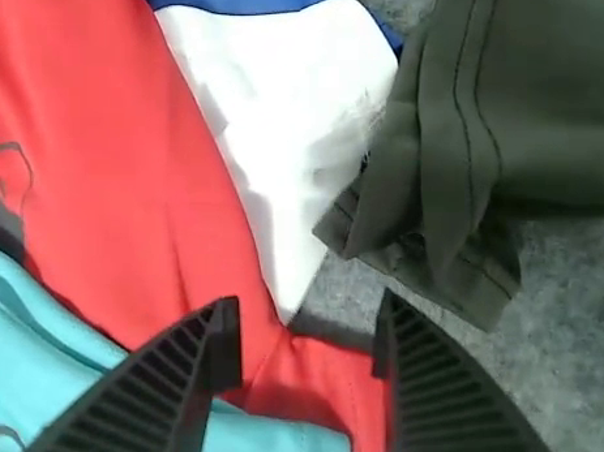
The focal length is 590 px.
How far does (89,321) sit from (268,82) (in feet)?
0.299

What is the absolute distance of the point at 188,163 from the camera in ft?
0.551

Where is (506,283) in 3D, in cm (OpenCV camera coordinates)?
(6.2, 1.7, 18.2)

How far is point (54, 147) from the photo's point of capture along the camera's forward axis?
17.0cm

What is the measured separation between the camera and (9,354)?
0.562 ft

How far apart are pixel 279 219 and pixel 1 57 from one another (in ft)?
0.322

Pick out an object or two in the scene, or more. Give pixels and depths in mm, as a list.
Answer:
- red shirt (55, 134): 169 mm

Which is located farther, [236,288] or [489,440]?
[236,288]

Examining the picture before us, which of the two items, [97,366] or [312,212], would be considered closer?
[97,366]

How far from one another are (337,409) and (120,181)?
0.103 metres

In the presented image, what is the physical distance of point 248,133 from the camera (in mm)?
181

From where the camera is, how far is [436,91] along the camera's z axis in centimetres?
17.2

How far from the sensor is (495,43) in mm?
172

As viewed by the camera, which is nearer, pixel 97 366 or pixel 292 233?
pixel 97 366

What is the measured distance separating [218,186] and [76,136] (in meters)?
0.044

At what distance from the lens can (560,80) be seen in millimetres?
168

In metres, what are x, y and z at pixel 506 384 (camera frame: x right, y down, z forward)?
(0.069, 0.054, 0.205)

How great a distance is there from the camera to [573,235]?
0.660 ft
